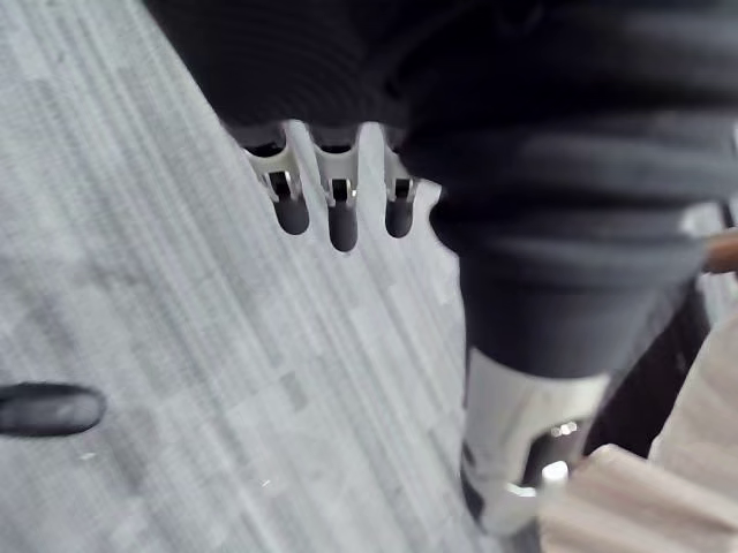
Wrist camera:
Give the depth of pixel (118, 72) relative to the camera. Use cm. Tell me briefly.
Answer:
Depth: 55 cm.
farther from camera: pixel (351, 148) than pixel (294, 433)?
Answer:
no
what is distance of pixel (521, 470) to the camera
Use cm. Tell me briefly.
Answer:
It's roughly 8 cm from the lens.
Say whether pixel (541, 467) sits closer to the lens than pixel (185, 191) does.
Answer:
yes
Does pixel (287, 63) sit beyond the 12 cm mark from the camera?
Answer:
no
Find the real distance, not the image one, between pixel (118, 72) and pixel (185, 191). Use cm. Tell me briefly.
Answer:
roughly 21 cm
